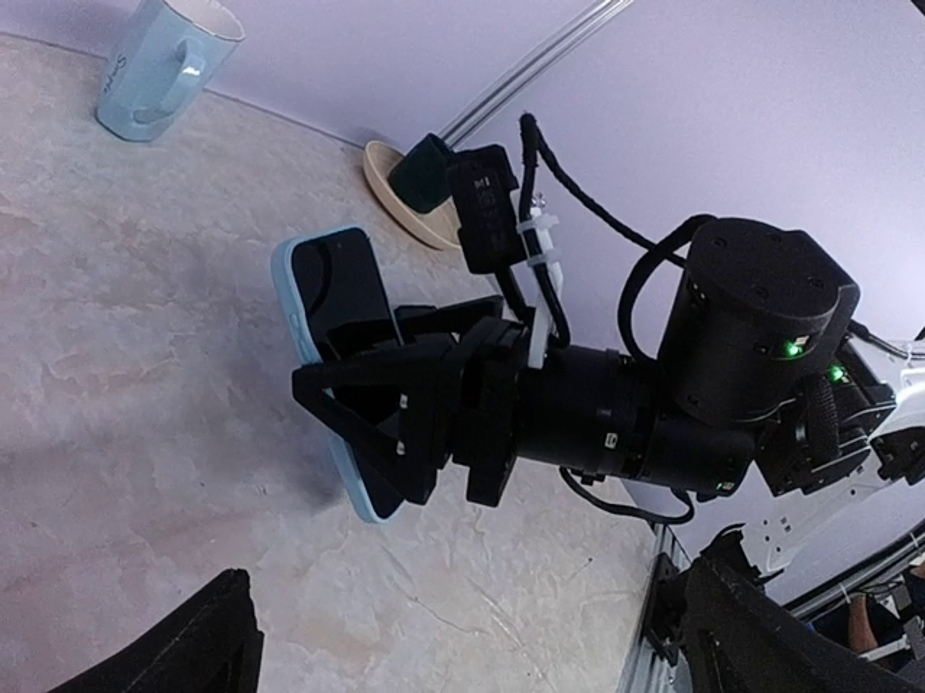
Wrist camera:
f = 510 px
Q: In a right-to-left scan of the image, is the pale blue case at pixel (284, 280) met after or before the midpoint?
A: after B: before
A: A
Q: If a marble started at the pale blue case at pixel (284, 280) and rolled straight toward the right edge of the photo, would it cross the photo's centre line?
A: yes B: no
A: A
